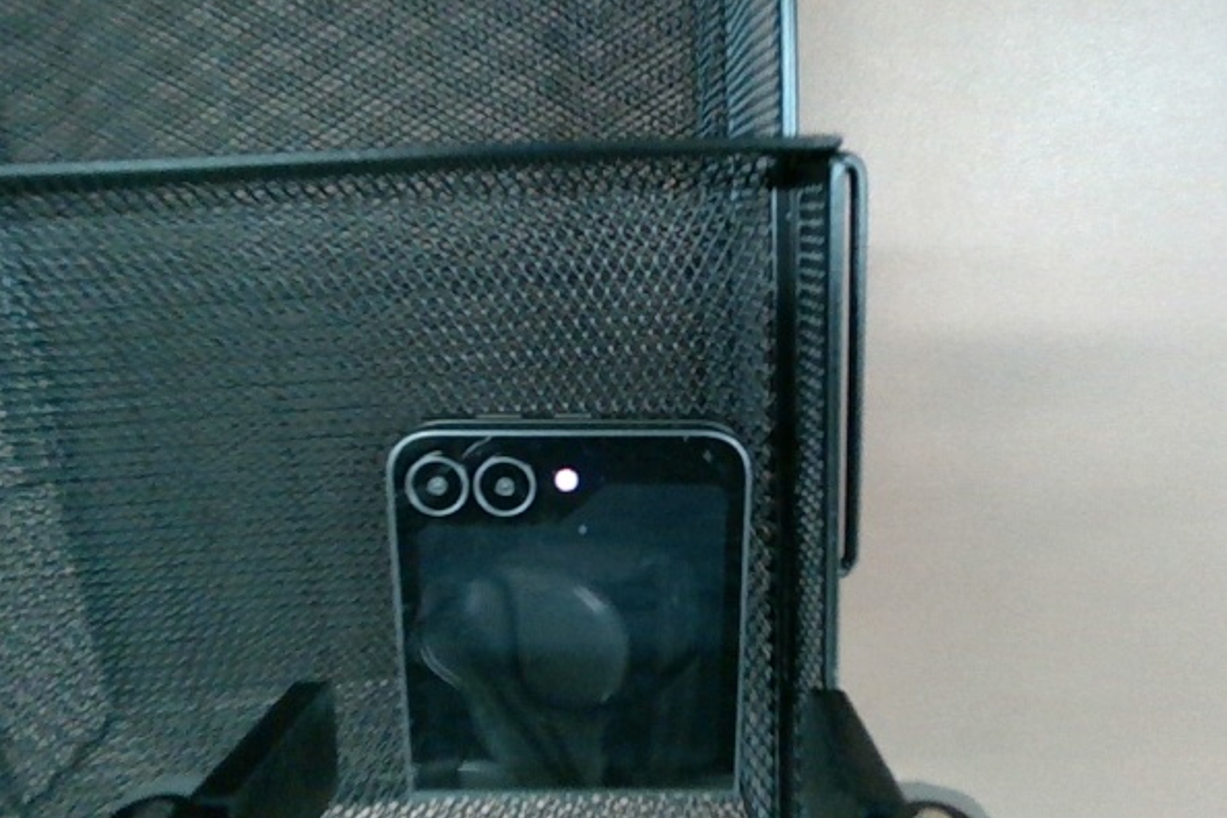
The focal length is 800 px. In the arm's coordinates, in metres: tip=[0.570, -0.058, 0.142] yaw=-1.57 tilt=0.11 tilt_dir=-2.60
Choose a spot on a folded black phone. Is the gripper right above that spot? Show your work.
Folded black phone: at (569, 610)
Where the gripper would land: (578, 697)
Offset right in the picture ≈ -0.001 m
Offset up in the picture ≈ 0.020 m
Picture right, in the arm's axes = (cos(yaw), sin(yaw)) = (cos(-1.57), sin(-1.57)) = (0.001, -1.000)
Picture up, in the arm's axes = (-sin(yaw), cos(yaw)) = (1.000, 0.001)
Move = offset right · picture right + offset up · picture up = -0.001 · (0.001, -1.000) + 0.020 · (1.000, 0.001) = (0.020, 0.001) m
Target = tip + move = (0.570, -0.058) + (0.020, 0.001) = (0.590, -0.057) m
Distance to move = √(0.020² + 0.001²) = 0.02002 m
Lined up (within 0.02 m)? 0.02002 ≥ 0.02, so no
